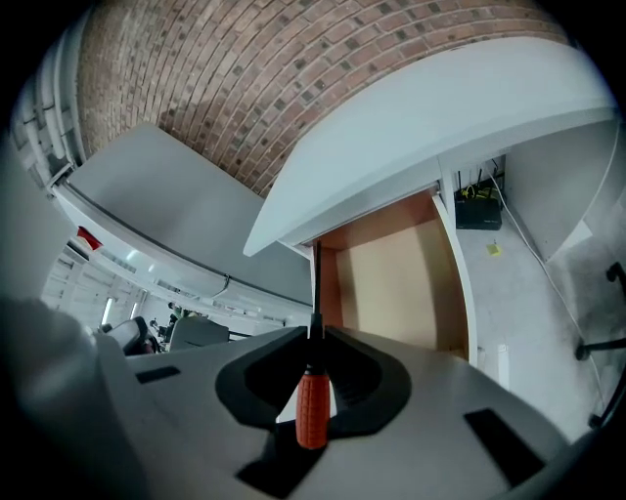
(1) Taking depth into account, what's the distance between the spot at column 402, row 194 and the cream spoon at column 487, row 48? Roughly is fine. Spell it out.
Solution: no cream spoon visible
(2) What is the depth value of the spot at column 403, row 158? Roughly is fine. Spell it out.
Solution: eleven centimetres
